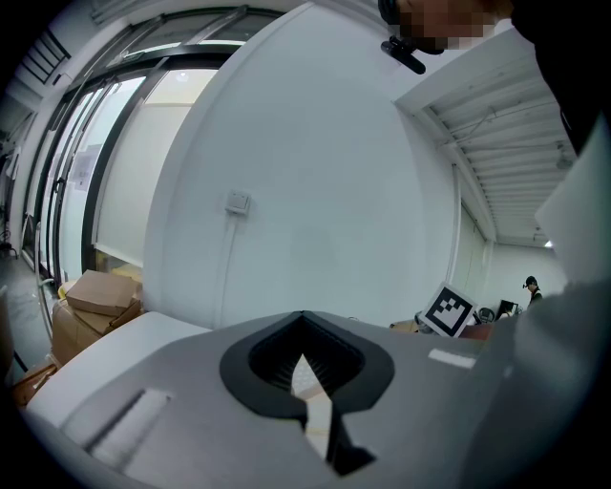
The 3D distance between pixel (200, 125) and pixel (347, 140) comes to 29.1 in.
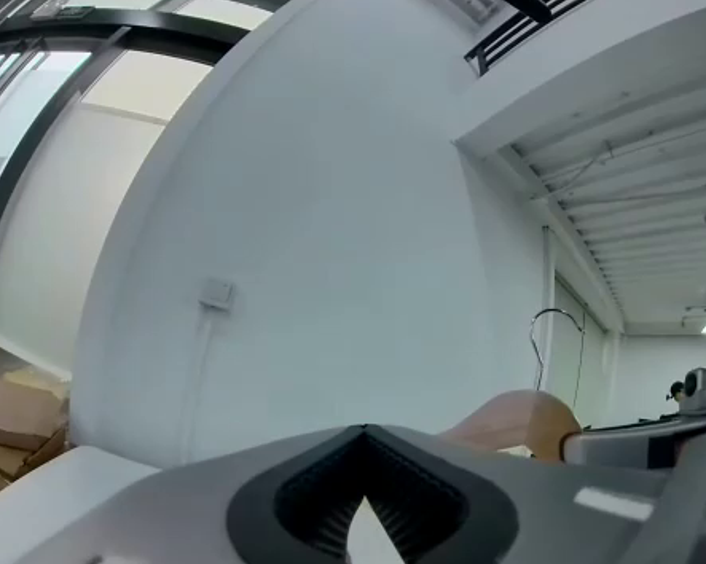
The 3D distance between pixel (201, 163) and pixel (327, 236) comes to 19.3 in.
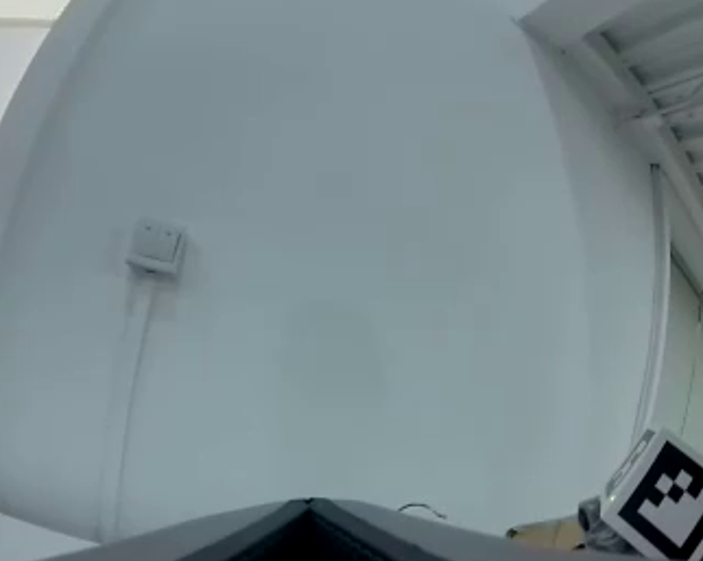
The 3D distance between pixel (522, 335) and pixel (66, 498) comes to 44.3 in.
